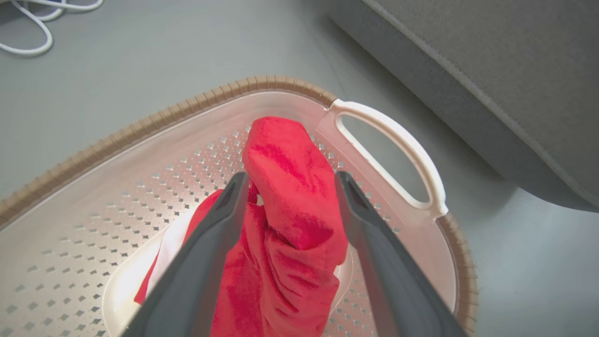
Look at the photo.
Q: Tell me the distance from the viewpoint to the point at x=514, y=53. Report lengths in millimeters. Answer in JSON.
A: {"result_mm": 212}
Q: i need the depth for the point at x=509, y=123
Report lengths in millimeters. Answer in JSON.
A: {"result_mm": 248}
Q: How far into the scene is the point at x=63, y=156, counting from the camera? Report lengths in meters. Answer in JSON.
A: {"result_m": 0.285}
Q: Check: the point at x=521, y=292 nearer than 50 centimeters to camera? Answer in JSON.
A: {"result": true}
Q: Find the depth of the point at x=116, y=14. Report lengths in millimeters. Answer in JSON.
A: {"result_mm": 388}
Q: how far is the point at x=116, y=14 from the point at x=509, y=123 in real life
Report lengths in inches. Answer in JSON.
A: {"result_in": 24.4}
